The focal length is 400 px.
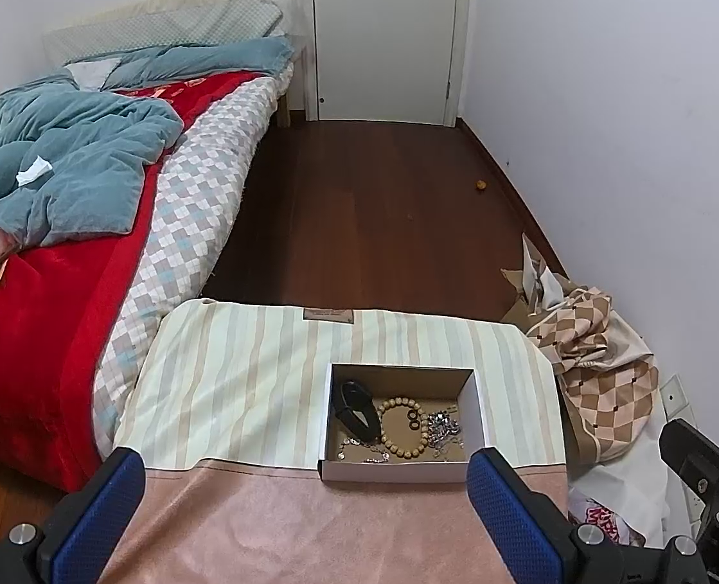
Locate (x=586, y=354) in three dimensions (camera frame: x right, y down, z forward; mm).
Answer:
(536, 128, 805)

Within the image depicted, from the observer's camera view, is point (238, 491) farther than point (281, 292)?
No

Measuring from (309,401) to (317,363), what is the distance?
0.057 m

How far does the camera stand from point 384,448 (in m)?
0.441

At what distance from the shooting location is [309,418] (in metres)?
0.461

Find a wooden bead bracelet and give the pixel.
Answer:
(403, 428)

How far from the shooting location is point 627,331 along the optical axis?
2.740 ft

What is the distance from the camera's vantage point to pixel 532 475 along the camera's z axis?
42.3cm

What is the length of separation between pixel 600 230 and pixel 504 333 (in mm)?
776

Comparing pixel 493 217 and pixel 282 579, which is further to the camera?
pixel 493 217

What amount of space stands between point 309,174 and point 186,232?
1.166m

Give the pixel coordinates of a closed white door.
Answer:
[383,8]

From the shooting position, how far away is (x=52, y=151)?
70.6cm

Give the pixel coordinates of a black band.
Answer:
[356,406]

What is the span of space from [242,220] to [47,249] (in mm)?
922

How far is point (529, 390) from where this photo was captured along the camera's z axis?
0.508 metres

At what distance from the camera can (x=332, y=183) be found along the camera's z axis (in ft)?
5.630

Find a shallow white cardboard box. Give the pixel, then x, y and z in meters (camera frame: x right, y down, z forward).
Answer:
(398, 470), at (0.044, 0.183, 0.378)

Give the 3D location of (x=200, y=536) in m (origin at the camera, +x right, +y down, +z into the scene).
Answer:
(-0.166, 0.264, 0.341)

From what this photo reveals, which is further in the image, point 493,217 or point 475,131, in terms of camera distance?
point 475,131

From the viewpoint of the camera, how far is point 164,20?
5.155ft
